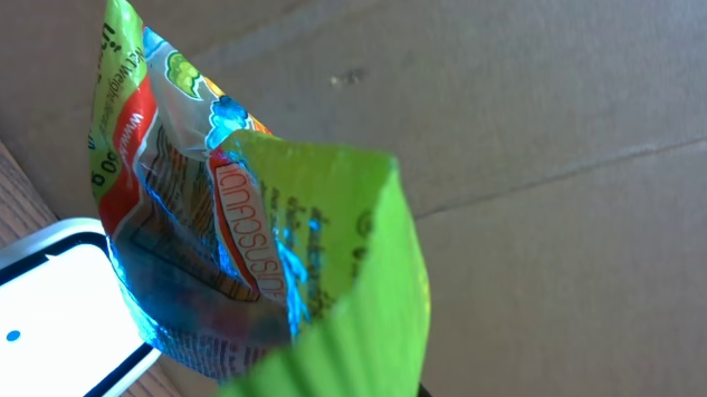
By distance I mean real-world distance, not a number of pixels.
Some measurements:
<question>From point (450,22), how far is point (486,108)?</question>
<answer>Close to 5.0 cm.</answer>
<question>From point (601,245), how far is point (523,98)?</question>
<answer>Close to 10.8 cm.</answer>
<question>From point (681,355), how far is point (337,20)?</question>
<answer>Close to 31.5 cm.</answer>
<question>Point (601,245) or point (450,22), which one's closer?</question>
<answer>Closer: point (450,22)</answer>
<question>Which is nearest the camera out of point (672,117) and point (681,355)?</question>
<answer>Point (672,117), I think.</answer>
